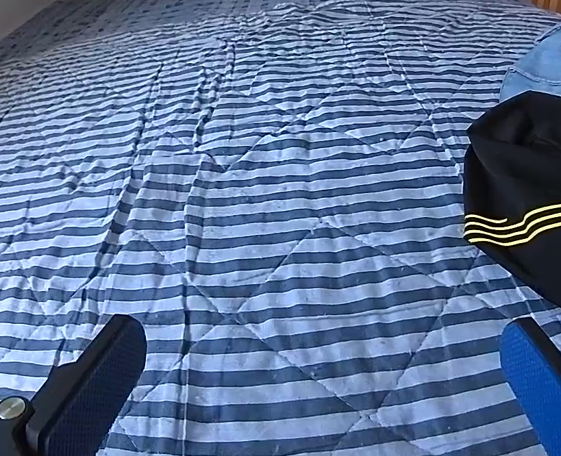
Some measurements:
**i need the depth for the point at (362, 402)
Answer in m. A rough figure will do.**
0.21

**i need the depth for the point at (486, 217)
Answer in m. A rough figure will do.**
0.28

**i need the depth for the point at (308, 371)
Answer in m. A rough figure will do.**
0.23

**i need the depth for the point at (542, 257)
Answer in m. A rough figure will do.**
0.23

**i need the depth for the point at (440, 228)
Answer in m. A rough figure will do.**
0.29

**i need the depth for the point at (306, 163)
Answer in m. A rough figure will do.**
0.36

